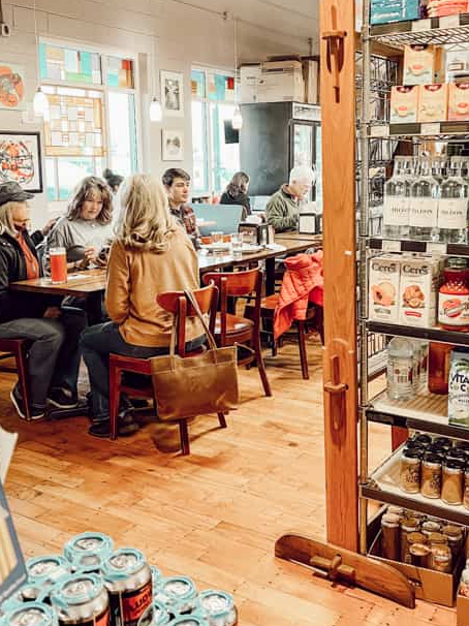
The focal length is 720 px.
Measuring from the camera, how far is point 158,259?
12.4 feet

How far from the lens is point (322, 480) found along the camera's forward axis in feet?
11.6

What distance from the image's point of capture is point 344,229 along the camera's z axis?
101 inches

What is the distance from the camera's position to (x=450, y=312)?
2.43m

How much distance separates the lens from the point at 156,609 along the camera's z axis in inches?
63.8

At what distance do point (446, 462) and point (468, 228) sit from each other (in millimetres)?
837

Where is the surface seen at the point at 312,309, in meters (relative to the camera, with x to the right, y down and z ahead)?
(0.57, -0.03, 5.28)

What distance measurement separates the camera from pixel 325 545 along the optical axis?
2.79 meters

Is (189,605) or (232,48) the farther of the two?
(232,48)

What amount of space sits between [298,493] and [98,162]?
16.7ft

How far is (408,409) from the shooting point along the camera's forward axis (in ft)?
8.61

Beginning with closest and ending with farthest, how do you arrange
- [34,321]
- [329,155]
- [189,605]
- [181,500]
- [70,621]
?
[70,621], [189,605], [329,155], [181,500], [34,321]

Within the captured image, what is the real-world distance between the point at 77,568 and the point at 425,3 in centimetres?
215

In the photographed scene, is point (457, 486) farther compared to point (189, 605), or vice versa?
point (457, 486)

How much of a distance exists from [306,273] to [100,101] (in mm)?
3729

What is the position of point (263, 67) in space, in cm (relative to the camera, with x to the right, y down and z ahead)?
(38, -315, 909)

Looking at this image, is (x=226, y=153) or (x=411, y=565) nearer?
(x=411, y=565)

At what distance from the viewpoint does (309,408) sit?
4.55m

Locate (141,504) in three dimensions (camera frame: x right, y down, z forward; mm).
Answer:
(-423, 866, 3343)

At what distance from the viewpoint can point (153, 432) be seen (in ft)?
13.9

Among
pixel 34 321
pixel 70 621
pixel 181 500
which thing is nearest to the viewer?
pixel 70 621

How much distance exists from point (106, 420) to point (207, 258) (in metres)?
1.49

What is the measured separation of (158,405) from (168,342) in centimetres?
44
